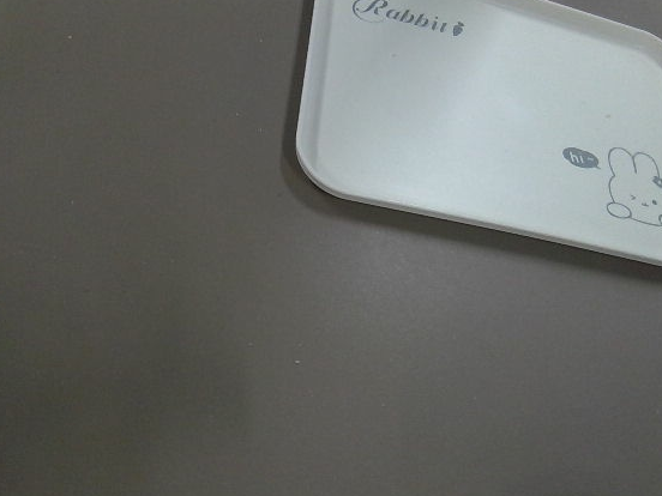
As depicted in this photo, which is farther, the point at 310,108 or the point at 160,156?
the point at 310,108

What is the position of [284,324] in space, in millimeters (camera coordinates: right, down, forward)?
(-24, 40, 290)

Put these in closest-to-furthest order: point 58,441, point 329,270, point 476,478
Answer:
point 58,441, point 476,478, point 329,270

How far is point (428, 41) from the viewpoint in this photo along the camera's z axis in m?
0.41

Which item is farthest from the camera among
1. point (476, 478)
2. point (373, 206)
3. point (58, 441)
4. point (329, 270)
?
point (373, 206)

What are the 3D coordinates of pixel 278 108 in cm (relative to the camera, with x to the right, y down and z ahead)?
(-3.3, -8.8, 35.3)

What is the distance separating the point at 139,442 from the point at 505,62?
1.185 feet

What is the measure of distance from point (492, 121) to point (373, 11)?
120mm

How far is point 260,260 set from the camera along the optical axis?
0.991 feet

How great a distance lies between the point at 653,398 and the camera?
12.93 inches

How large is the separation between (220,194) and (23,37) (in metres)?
0.15

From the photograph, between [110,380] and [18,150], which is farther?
[18,150]

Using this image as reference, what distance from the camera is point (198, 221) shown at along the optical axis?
0.30 meters

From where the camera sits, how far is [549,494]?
0.29 metres

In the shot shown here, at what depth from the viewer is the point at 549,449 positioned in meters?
0.30

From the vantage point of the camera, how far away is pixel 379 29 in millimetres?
408

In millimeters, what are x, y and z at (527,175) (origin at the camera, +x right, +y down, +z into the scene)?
(131, -48, 377)

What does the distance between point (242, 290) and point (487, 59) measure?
0.27 meters

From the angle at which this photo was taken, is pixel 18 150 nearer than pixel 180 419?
No

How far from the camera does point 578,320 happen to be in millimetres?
339

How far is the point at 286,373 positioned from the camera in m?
0.28

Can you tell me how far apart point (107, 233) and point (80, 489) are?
124 millimetres

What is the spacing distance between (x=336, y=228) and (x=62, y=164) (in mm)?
154
